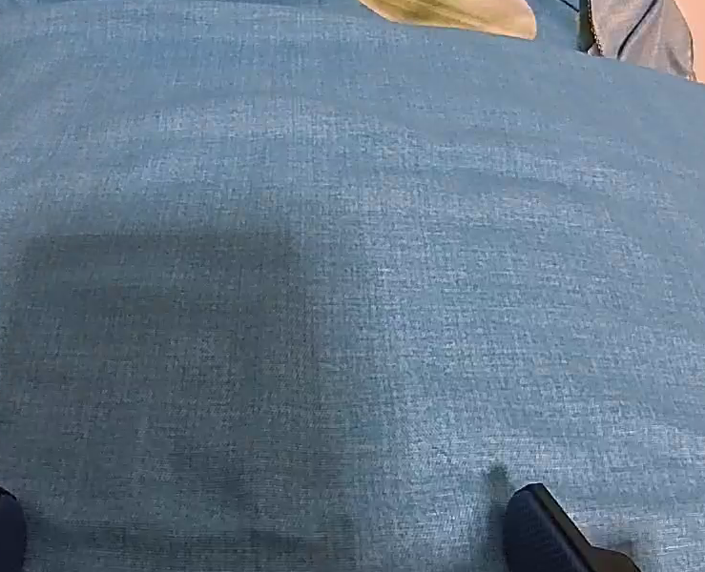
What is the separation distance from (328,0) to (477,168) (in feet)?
0.591

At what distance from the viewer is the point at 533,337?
0.147 m

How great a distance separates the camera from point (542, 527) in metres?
0.094

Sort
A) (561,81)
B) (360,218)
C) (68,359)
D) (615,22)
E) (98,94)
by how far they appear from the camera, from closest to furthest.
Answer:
(68,359) < (360,218) < (98,94) < (561,81) < (615,22)

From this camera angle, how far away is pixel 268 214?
16.5cm

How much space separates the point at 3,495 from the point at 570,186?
185 millimetres

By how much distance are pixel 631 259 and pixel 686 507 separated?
0.258 ft

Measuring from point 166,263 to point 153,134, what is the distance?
0.060 m

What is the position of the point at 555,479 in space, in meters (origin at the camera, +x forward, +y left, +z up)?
(0.122, -0.047, -0.042)

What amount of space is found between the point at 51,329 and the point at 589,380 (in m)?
0.136

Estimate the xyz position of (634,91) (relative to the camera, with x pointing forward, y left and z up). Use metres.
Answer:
(0.247, -0.136, 0.093)

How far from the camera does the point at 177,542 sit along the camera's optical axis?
0.104 meters

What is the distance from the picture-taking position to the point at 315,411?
12.7 cm

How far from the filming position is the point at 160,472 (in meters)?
0.113

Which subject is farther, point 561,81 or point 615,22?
point 615,22

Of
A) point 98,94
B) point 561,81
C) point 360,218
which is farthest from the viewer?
point 561,81

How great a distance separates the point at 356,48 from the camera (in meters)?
0.232

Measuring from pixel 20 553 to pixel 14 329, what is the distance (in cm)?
6.0

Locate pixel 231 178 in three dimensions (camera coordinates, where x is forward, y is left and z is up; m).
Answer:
(0.173, 0.036, 0.033)

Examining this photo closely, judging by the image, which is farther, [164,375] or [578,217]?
[578,217]

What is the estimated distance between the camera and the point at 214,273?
0.149 metres

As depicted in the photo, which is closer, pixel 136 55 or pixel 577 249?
pixel 577 249

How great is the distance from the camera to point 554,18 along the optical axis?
12.46 inches
